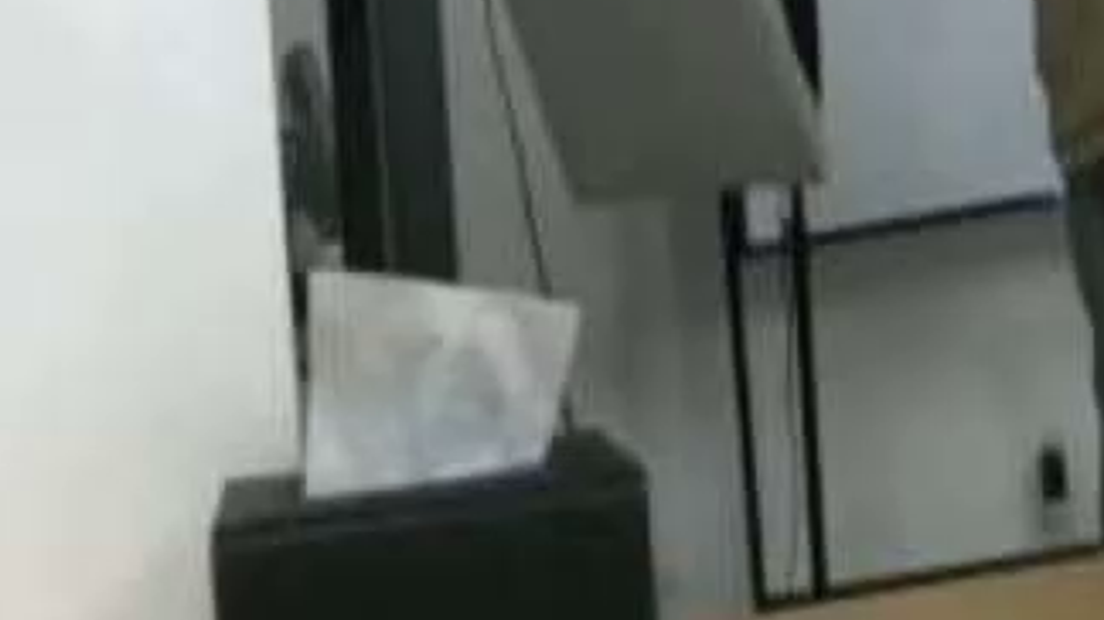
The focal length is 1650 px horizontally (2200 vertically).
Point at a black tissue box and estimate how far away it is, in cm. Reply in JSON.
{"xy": [454, 614], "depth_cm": 74.4}
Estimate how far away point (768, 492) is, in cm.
313.8
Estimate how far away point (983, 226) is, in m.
3.121
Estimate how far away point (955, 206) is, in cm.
301.8
